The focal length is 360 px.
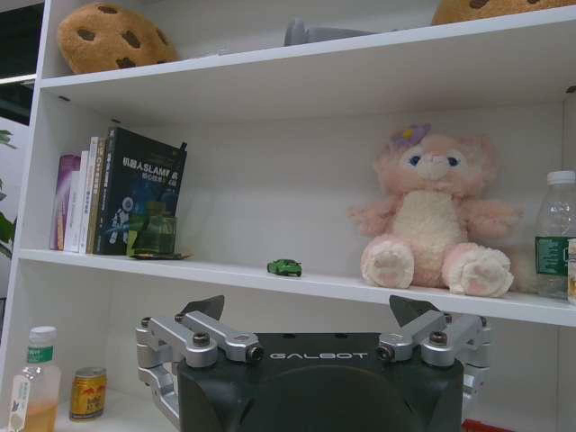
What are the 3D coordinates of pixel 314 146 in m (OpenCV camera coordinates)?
(0.054, -0.155, 0.738)

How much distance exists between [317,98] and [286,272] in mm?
329

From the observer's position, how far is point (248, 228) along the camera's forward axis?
0.774 m

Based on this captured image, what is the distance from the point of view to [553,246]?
0.476 metres

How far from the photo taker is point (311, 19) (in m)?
0.772

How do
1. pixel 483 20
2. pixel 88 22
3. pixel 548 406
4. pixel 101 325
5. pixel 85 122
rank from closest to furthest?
pixel 483 20
pixel 548 406
pixel 88 22
pixel 85 122
pixel 101 325

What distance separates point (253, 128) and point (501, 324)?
616 millimetres

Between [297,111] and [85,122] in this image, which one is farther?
[85,122]

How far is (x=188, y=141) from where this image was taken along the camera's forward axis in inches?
33.54

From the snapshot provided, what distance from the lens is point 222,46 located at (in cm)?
85.1

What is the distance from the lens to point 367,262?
0.469 metres

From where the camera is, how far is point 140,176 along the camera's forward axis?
0.748 metres

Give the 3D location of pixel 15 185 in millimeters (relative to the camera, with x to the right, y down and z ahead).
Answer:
(-2545, -324, 3276)

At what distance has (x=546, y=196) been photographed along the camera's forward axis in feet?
1.654

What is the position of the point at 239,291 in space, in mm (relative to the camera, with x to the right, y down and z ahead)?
(-106, 153, 768)

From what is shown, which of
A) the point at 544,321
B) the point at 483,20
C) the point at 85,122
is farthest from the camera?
the point at 85,122

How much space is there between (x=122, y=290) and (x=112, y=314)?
6.8 cm

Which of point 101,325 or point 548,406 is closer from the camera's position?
point 548,406

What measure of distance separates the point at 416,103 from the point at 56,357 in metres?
0.907

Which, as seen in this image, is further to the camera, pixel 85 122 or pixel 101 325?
pixel 101 325

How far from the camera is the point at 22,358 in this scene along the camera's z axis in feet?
2.273

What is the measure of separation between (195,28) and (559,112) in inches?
31.78

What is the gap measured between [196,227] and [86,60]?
400 millimetres
